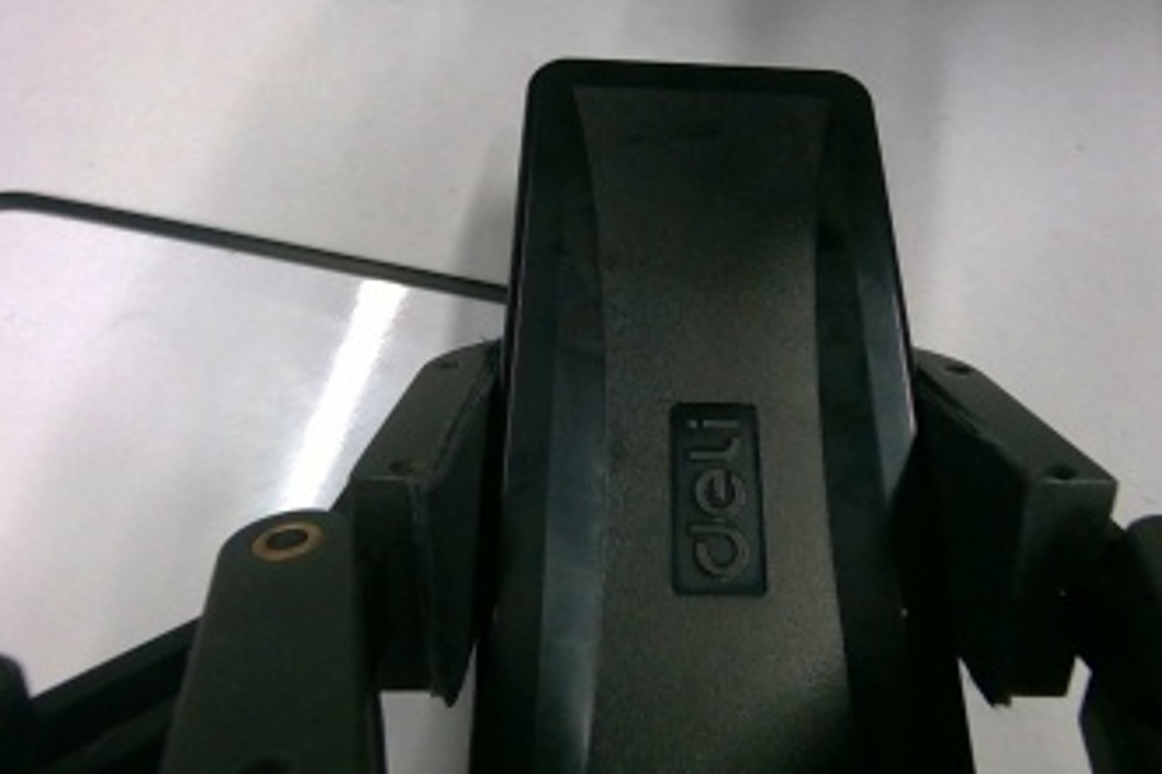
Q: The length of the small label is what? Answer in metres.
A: 0.019 m.
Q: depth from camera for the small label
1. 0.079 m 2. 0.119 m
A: 1
